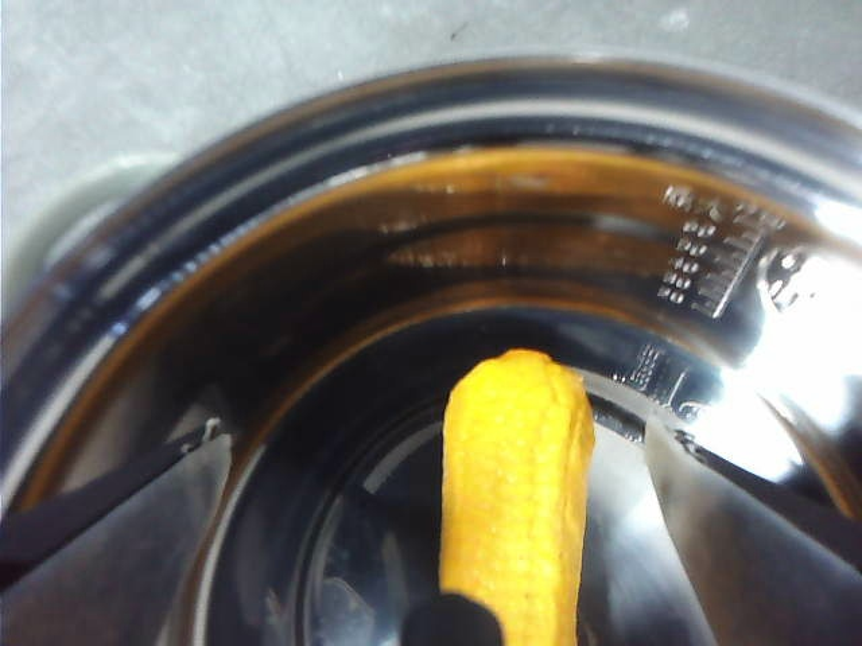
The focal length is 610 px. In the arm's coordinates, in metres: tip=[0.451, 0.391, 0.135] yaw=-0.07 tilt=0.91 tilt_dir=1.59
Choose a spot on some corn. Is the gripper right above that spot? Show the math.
Corn: at (519, 438)
Going straight down, the gripper lands at: (451, 475)
Gap right in the picture ≈ 0.018 m
Gap up in the picture ≈ 0.007 m
Picture right, in the arm's axes = (cos(yaw), sin(yaw)) = (cos(-0.07), sin(-0.07)) = (0.998, -0.070)
Picture up, in the arm's axes = (-sin(yaw), cos(yaw)) = (0.070, 0.998)
Move = gap right * picture right + gap up * picture up = 0.018 * (0.998, -0.070) + 0.007 * (0.070, 0.998) = (0.018, 0.006) m
Target = tip + move = (0.451, 0.391) + (0.018, 0.006) = (0.469, 0.397) m
Distance to move = sqrt(0.018^2 + 0.006^2) = 0.019 m
Lined up (within 0.02 m)? 0.019 < 0.02, so yes
